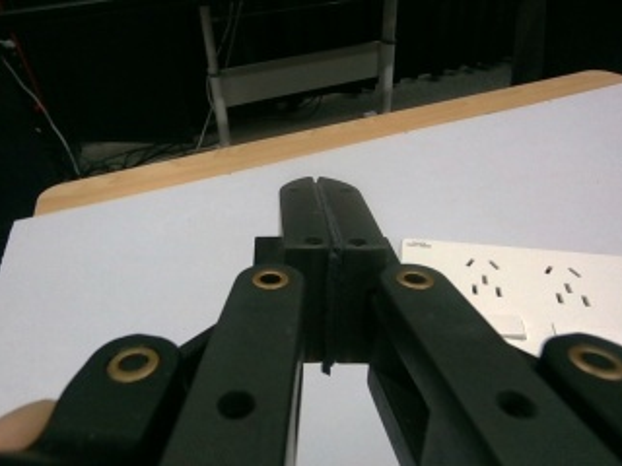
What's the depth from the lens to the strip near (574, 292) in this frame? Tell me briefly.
The strip near (574, 292) sits about 0.250m away.
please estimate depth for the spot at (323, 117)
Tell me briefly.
I'd say 2.360m.
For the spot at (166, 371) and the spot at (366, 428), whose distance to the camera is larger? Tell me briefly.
Looks like the spot at (366, 428).
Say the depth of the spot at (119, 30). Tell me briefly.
Close to 1.758m.
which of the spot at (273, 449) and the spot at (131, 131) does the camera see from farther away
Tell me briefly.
The farther one is the spot at (131, 131).
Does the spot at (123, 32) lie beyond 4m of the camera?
Nope
